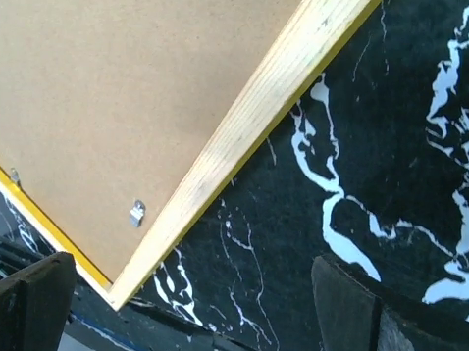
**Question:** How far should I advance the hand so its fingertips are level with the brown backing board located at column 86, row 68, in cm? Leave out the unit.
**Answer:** 11.0

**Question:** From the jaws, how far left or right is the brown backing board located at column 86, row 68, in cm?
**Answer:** left: 5.4

